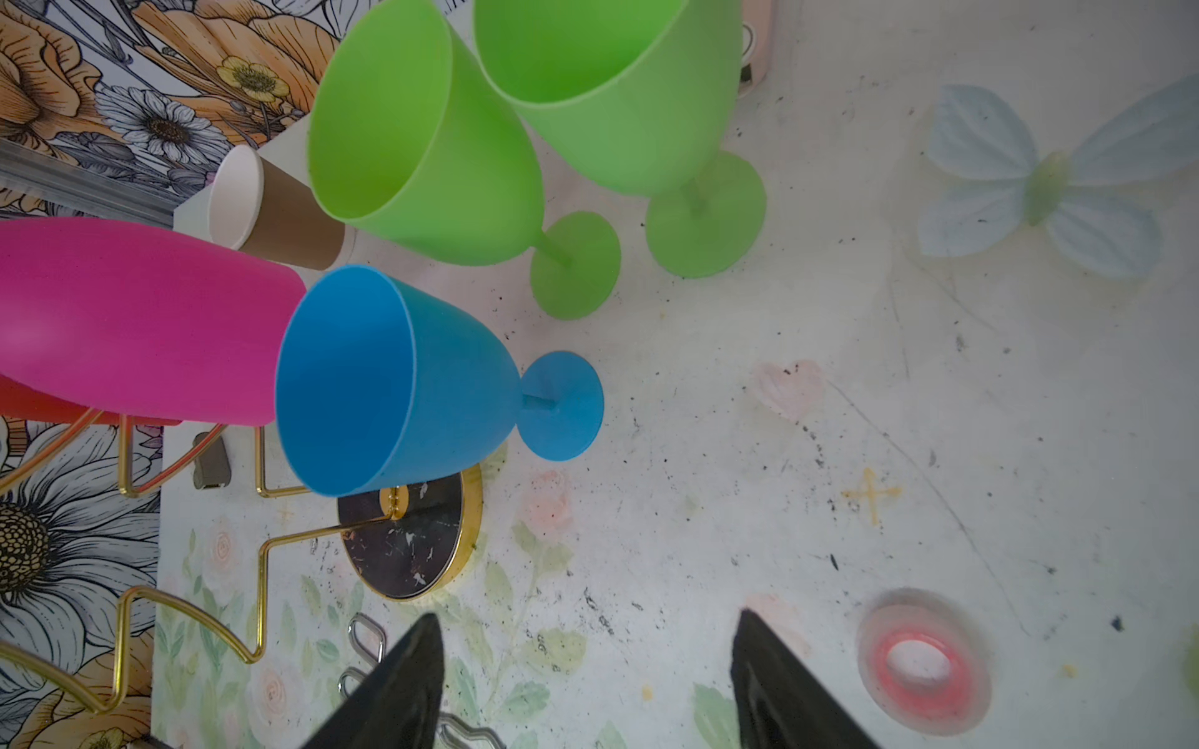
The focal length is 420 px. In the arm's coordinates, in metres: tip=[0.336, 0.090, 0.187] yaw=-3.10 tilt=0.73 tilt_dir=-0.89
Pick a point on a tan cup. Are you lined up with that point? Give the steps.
Tan cup: at (268, 220)
Where the gripper would land, going straight down: (724, 511)
Gap right in the picture: about -0.351 m
Gap up in the picture: about 0.218 m
Picture right, in the arm's axes = (cos(yaw), sin(yaw)) = (cos(-3.10), sin(-3.10)) = (-0.999, -0.042)
Picture up, in the arm's axes = (-sin(yaw), cos(yaw)) = (0.042, -0.999)
Move = gap right * picture right + gap up * picture up = -0.351 * (-0.999, -0.042) + 0.218 * (0.042, -0.999) = (0.360, -0.203) m
Target = tip + move = (0.336, 0.090) + (0.360, -0.203) = (0.696, -0.113) m
Length of the move = sqrt(0.360^2 + (-0.203)^2) = 0.413 m
Lined up (within 0.02 m)? 0.413 >= 0.02, so no
